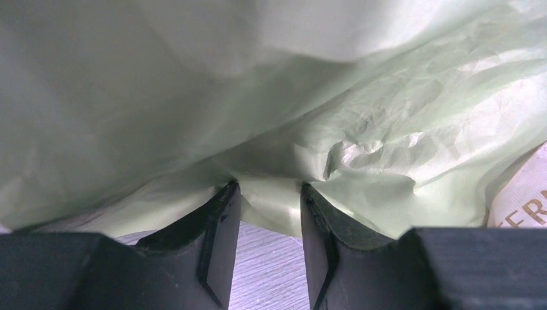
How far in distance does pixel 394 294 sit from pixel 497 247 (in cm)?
1.5

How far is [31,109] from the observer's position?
114mm

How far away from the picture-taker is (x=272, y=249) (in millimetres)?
175

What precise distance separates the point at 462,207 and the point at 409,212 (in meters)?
0.055

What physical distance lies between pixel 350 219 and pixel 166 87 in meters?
0.096

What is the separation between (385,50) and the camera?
0.508ft

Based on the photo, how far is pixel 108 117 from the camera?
0.124 m

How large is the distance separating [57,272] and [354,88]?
0.155 m

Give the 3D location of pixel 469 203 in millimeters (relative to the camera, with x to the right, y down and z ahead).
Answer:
(155, 37, 218)

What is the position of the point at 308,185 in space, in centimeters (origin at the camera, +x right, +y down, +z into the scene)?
(1.7, 1.4, 13.9)

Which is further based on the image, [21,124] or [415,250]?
[21,124]

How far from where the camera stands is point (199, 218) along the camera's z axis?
9.3 cm

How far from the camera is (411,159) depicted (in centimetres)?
18.1

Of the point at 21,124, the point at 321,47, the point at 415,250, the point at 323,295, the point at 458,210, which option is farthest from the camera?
the point at 458,210

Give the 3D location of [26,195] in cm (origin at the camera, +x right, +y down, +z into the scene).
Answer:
(-10.9, 1.7, 12.2)

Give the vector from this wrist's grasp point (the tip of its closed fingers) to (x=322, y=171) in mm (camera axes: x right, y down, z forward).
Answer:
(31, -9, 14)

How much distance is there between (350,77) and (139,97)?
0.358ft

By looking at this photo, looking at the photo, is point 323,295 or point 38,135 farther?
point 38,135

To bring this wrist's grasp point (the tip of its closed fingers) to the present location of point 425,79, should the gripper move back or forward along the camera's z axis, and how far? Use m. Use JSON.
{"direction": "forward", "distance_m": 0.021}

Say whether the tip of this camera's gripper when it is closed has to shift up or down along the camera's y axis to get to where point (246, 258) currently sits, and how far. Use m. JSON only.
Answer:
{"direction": "down", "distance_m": 0.043}

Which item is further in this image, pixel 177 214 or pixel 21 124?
pixel 177 214

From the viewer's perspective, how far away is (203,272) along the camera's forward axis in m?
0.072

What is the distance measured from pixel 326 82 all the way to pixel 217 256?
10.7 centimetres

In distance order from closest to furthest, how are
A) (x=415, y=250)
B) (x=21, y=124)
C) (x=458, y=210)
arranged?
(x=415, y=250)
(x=21, y=124)
(x=458, y=210)

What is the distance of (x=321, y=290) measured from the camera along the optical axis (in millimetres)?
82

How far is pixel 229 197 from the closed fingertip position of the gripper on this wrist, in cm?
3.4

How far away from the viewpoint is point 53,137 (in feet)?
0.394
